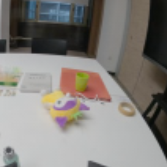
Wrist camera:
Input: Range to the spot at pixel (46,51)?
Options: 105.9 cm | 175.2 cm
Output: 175.2 cm
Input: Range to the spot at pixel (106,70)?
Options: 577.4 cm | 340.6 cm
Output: 340.6 cm
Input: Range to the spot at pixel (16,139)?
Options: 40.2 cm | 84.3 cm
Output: 40.2 cm
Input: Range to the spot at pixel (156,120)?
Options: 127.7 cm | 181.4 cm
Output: 181.4 cm
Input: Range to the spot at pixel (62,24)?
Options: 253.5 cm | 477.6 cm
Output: 477.6 cm
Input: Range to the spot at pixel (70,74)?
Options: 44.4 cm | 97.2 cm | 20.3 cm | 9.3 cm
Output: 97.2 cm
